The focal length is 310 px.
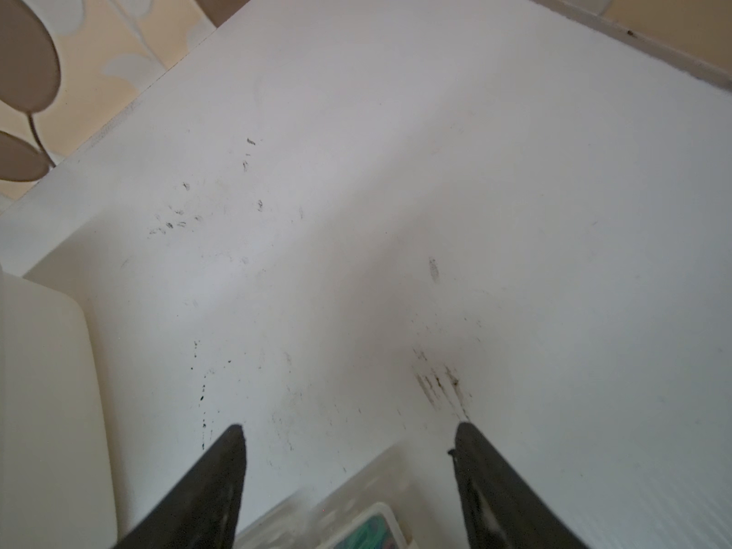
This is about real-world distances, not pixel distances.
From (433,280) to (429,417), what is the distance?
0.067 m

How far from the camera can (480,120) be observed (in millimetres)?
208

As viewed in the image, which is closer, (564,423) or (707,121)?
(564,423)

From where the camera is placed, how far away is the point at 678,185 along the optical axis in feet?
0.529

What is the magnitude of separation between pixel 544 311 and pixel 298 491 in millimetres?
152

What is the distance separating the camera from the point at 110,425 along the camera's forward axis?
0.675ft

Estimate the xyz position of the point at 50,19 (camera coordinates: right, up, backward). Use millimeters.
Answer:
(-330, 247, -294)

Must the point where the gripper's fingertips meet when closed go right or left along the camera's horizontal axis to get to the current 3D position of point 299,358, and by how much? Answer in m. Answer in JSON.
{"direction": "left", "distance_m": 0.035}

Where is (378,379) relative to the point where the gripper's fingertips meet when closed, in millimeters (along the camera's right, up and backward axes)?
(12, -4, -72)

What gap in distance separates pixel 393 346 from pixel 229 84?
310 mm

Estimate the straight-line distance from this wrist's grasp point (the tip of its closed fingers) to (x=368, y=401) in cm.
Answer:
7.2

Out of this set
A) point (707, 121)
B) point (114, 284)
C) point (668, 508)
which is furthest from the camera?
point (114, 284)

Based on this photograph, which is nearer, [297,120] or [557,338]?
[557,338]

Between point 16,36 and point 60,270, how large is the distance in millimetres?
231

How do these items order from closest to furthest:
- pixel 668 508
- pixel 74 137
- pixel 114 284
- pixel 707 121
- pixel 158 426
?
pixel 668 508 < pixel 707 121 < pixel 158 426 < pixel 114 284 < pixel 74 137

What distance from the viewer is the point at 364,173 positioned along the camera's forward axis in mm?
220

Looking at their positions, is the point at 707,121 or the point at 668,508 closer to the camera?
the point at 668,508

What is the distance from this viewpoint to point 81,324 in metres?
0.240

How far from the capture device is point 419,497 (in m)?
0.145

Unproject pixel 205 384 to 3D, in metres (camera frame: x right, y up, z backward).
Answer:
(-0.106, -0.067, -0.196)

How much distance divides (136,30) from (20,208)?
0.261m

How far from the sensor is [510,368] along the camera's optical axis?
154 mm

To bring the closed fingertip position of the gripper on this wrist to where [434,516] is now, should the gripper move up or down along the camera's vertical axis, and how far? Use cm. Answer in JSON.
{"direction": "down", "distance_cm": 5.2}

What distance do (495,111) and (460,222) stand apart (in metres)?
0.079

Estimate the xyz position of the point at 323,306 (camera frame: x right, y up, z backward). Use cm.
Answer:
(-2.7, -1.8, -19.2)

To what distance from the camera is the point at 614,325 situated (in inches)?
5.84

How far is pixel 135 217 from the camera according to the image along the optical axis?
281mm
